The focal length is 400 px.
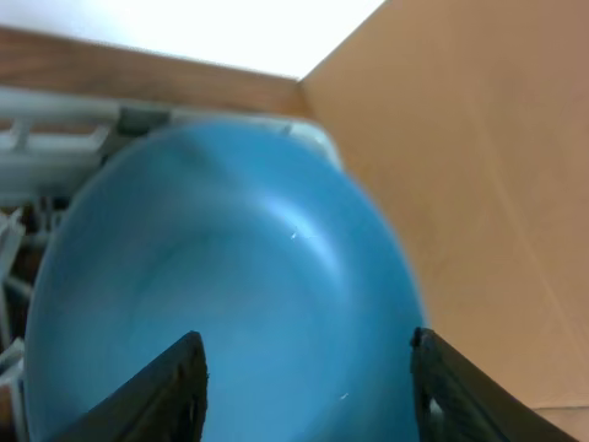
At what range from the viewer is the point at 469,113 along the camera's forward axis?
1.162 ft

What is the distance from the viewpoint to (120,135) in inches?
8.94

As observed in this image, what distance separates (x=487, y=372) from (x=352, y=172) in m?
0.244

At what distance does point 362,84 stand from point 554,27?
0.597 ft

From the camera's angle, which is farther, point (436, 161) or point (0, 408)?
point (436, 161)

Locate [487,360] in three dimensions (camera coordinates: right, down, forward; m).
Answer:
(0.180, 0.130, 0.366)

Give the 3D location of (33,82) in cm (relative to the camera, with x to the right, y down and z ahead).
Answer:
(-18.8, -10.0, 28.7)

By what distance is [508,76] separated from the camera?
32.8cm

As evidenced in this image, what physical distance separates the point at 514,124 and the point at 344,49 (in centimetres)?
20.7

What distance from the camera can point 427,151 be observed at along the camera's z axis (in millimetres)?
387

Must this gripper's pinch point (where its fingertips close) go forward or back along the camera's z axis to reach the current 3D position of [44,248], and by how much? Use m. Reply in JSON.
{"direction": "forward", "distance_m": 0.148}

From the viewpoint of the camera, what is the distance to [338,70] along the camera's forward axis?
455 millimetres

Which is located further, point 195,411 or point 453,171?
point 453,171

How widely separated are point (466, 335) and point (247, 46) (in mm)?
360

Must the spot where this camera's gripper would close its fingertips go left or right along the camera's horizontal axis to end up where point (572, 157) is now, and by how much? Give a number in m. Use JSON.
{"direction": "right", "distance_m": 0.215}

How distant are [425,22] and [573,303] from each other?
28.0 centimetres

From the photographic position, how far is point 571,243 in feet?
1.017

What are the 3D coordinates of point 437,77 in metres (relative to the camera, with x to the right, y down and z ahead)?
(0.135, -0.135, 0.371)

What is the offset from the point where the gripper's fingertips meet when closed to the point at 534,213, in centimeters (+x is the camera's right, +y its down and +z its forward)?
(19.8, -4.1, 23.1)

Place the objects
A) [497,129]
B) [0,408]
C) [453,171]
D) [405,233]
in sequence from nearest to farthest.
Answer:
1. [0,408]
2. [497,129]
3. [453,171]
4. [405,233]

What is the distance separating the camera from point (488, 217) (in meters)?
0.352

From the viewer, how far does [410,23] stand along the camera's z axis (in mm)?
383

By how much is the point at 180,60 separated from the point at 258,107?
0.299ft

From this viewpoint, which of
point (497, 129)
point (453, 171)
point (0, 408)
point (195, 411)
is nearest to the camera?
point (195, 411)

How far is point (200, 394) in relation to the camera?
94mm

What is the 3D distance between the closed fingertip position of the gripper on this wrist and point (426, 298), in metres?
0.339
